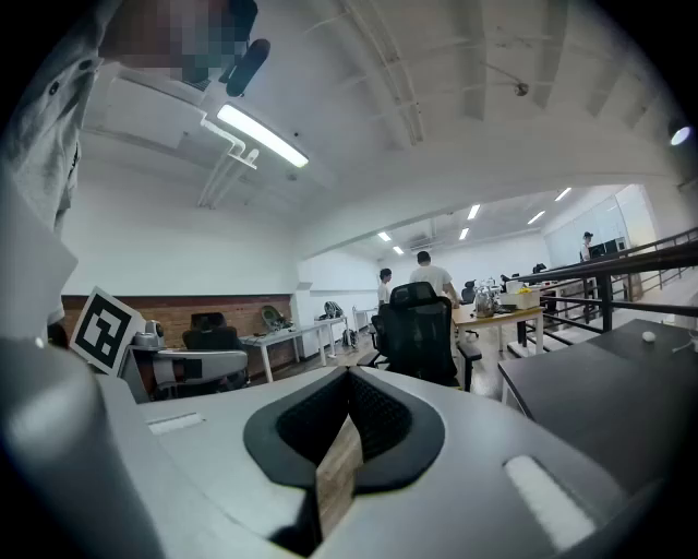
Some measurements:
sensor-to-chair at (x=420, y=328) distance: 1.1 meters.
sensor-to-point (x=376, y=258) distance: 7.1 meters.
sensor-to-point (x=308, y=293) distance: 3.6 meters.
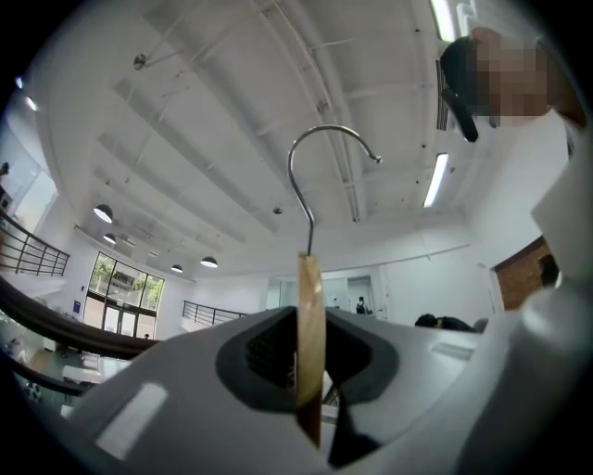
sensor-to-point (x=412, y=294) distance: 2.5 meters.
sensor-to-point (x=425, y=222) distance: 2.9 meters.
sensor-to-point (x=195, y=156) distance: 2.3 meters.
